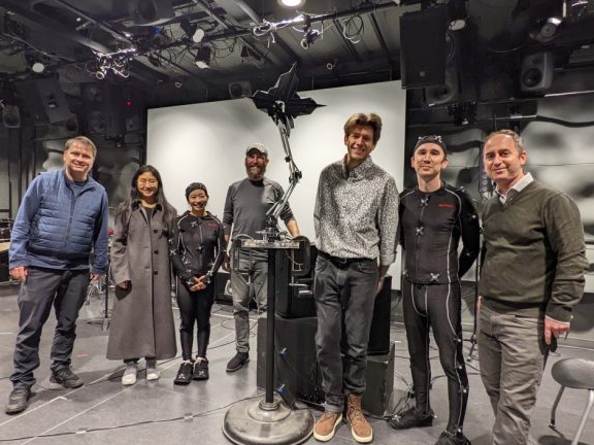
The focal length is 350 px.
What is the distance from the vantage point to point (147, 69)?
5475mm

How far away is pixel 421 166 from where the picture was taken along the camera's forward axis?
1.87 metres

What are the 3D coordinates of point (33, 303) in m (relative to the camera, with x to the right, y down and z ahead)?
(-1.66, 0.51, 2.21)

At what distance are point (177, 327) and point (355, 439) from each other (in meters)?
2.63

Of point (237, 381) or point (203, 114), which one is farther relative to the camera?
point (203, 114)

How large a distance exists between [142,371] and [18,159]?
6.40 meters

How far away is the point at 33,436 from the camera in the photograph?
6.23ft

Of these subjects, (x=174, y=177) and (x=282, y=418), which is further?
(x=174, y=177)

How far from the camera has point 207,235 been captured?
103 inches

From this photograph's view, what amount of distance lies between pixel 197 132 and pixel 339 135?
222cm

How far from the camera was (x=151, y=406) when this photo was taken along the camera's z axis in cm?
224

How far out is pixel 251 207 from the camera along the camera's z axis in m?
2.84

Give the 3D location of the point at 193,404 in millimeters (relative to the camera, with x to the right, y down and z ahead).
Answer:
(-666, 1168, 2267)

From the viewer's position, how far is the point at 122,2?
3.73 meters

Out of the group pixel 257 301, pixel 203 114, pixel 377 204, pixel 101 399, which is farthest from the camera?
pixel 203 114

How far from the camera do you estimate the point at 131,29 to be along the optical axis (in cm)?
423

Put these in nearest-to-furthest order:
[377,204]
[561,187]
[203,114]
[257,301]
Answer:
[377,204] < [257,301] < [561,187] < [203,114]

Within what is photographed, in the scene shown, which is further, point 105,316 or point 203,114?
point 203,114

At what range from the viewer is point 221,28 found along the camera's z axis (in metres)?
4.14

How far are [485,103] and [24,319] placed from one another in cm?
452

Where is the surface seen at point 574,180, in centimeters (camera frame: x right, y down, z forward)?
(299, -45, 382)

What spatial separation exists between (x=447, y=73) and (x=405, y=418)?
3.17 m

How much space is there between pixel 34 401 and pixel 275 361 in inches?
61.5
